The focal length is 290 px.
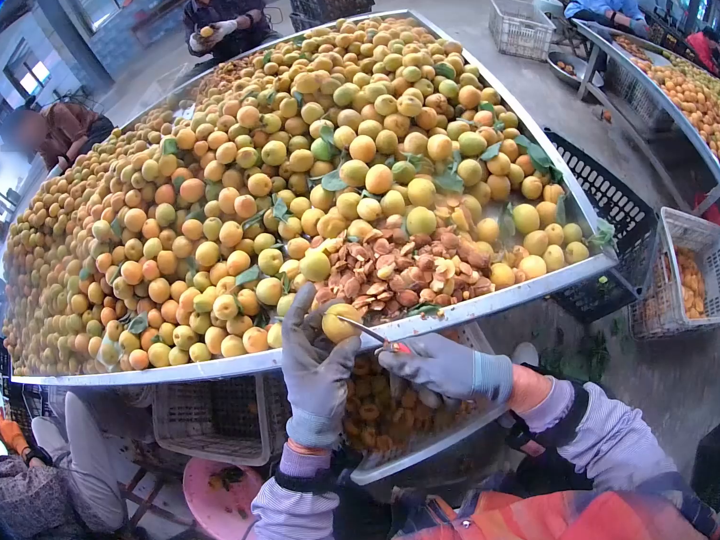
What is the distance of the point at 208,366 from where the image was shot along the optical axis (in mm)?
387

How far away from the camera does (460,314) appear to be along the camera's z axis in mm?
351

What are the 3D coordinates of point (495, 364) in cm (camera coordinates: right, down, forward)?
(13.1, 9.2, 25.0)

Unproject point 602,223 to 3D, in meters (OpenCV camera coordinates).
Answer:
(0.403, -0.076, 0.357)

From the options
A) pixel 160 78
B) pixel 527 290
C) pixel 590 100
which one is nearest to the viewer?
pixel 527 290

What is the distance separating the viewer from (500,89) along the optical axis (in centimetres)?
49.7

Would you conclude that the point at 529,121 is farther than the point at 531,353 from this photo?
No

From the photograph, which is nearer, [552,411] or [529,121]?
[552,411]

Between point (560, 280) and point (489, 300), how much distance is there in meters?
0.12

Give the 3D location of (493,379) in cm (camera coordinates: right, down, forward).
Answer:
(12.6, 10.4, 24.3)

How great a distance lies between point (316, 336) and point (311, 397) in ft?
0.24

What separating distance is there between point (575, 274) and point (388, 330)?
0.29 metres

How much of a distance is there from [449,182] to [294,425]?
399mm

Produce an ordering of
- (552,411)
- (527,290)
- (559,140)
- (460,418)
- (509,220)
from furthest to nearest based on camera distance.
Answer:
(559,140)
(460,418)
(509,220)
(527,290)
(552,411)

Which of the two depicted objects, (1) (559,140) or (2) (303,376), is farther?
(1) (559,140)

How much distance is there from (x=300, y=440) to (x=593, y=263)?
0.46 m

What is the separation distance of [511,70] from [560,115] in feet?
1.46

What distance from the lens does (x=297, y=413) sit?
0.27 m

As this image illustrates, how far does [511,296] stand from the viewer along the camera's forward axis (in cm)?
34.8

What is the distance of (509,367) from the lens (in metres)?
0.24

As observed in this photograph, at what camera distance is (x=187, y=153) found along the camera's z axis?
554 mm

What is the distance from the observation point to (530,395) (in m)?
0.23

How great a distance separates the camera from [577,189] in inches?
15.09
